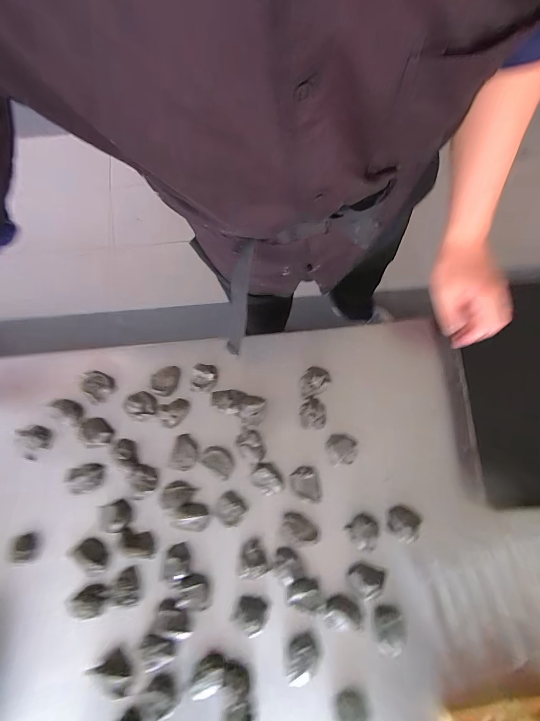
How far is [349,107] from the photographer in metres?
0.22

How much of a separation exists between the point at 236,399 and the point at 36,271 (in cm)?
112.9

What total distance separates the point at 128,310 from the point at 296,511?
121.3 centimetres

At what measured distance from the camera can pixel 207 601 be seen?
53.1 cm

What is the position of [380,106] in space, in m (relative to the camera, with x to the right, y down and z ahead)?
(0.072, -0.166, 0.222)

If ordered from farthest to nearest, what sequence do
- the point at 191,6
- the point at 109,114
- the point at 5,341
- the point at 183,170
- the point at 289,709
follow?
the point at 5,341 > the point at 289,709 > the point at 183,170 > the point at 109,114 > the point at 191,6

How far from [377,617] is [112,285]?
4.719 ft

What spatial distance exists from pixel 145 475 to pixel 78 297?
3.561 ft

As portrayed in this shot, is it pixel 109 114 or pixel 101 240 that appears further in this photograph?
pixel 101 240

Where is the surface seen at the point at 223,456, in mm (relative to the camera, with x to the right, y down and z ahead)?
(-76, 157, 552)

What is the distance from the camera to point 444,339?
63.2cm

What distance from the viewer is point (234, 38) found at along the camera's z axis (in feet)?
0.54

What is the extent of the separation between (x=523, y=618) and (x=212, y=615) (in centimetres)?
46.9

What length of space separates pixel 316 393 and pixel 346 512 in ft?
0.68

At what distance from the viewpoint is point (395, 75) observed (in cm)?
20.1

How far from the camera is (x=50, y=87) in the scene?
20.2 cm

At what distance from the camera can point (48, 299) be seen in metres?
1.29

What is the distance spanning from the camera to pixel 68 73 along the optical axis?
19.1cm

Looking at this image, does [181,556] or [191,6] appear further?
[181,556]

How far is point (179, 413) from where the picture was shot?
57.3 cm

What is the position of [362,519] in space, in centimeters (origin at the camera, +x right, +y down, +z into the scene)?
(14.9, 25.6, 54.7)

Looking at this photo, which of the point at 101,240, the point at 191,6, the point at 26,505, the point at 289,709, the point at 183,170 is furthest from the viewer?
the point at 101,240

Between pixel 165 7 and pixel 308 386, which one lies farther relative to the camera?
pixel 308 386
